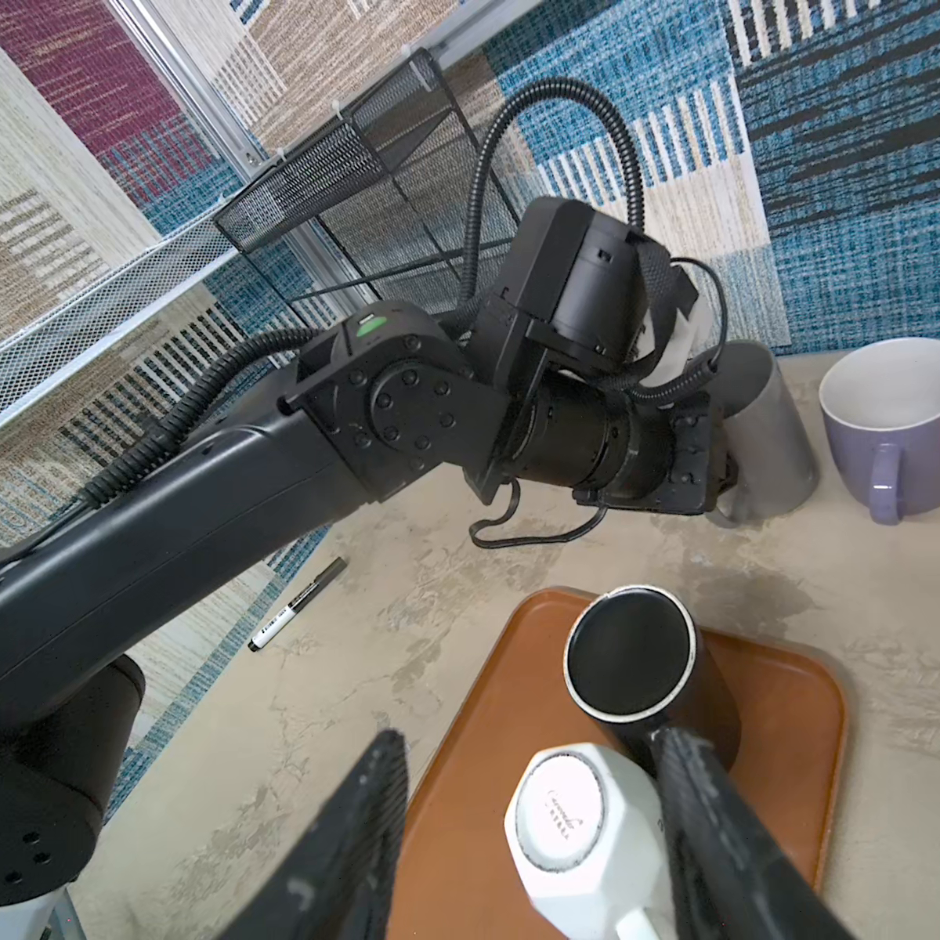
1. To land on the black mug at (x=645, y=680), should the white mug at (x=587, y=844) move up or down on screen?
up
2. which way does the white mug at (x=587, y=844) need to move to get to the grey mug at (x=759, y=413)? left or right?
right
3. Horizontally in the frame, is the hand to the right or left of the black mug at (x=645, y=680)?
left
